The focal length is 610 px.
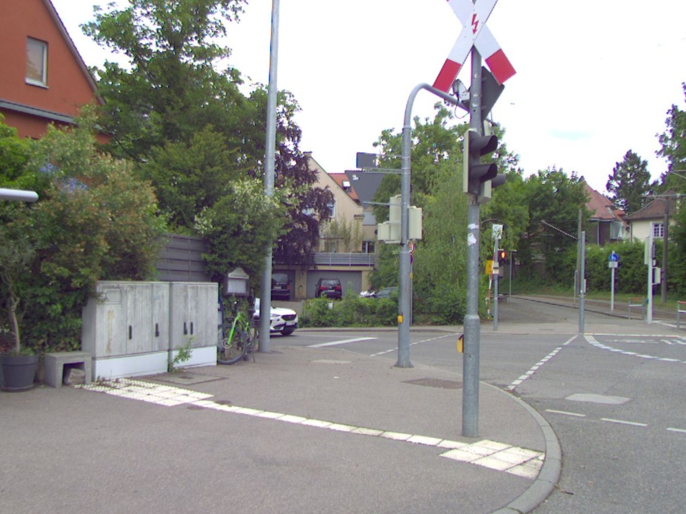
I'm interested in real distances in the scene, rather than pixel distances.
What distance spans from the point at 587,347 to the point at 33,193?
14043 millimetres

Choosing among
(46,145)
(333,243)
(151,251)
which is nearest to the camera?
(46,145)

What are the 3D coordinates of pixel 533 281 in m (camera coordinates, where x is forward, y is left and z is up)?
(73.95, -21.23, -2.78)

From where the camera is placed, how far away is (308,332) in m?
25.2

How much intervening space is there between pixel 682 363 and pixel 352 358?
6.45 metres

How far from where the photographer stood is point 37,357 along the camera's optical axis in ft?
25.0

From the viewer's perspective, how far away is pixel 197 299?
990 cm

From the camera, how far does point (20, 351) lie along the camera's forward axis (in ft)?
23.8

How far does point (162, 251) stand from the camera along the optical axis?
1019 cm

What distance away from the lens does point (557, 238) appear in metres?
69.6

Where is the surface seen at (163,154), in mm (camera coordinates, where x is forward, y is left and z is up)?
(12618, 3783, 2076)

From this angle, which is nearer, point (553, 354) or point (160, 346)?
point (160, 346)

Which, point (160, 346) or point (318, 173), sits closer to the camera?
point (160, 346)

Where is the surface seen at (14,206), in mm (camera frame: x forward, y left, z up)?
(7827, 4451, 670)

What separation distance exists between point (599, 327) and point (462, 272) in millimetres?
5754

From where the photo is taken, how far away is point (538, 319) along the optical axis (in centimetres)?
2815

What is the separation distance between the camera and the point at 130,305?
8.60m

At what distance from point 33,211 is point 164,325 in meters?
2.56

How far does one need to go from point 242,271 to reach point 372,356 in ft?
12.7

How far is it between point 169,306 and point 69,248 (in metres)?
2.22

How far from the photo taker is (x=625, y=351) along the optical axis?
51.2 feet

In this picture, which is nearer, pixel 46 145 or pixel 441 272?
pixel 46 145

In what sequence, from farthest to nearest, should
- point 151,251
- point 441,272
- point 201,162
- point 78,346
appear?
point 441,272 > point 201,162 > point 151,251 > point 78,346
